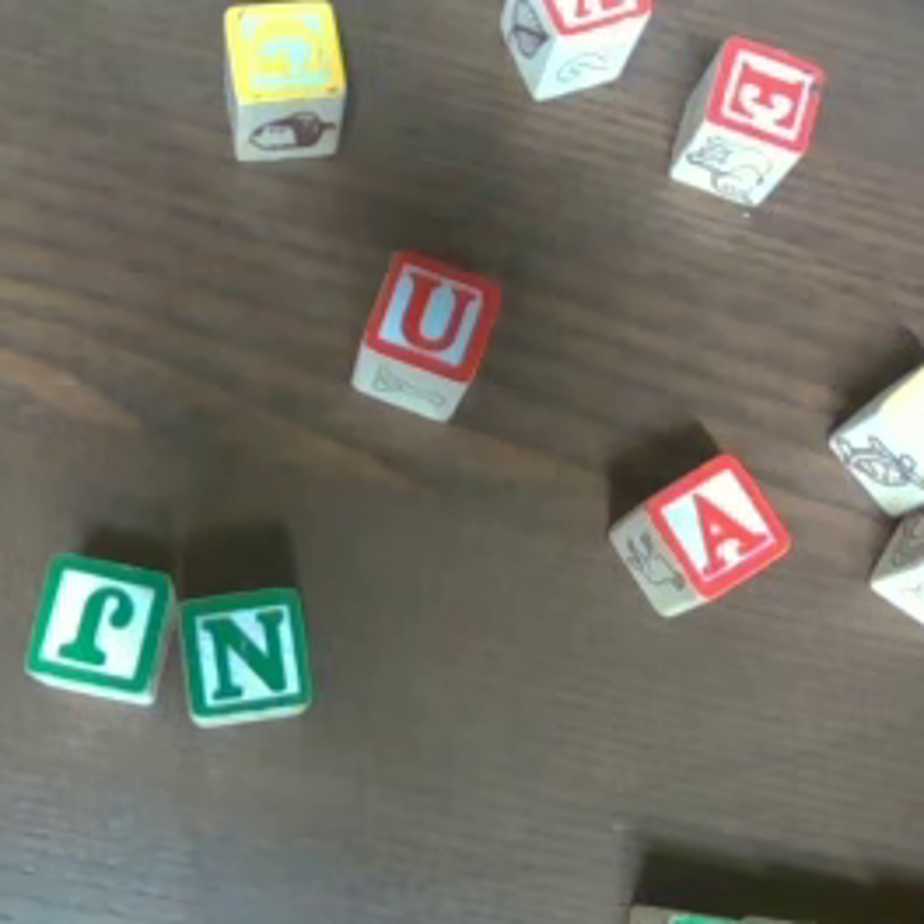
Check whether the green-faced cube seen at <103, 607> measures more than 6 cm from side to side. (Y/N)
N
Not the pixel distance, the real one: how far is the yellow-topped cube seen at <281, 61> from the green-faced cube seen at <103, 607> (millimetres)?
The green-faced cube seen at <103, 607> lies at a distance from the yellow-topped cube seen at <281, 61> of about 155 mm.
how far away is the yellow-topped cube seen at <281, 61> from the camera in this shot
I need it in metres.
The distance between the lens and the yellow-topped cube seen at <281, 61> is 0.306 m.
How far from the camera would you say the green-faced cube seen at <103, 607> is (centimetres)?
Looking through the camera, the green-faced cube seen at <103, 607> is about 27.3 cm away.
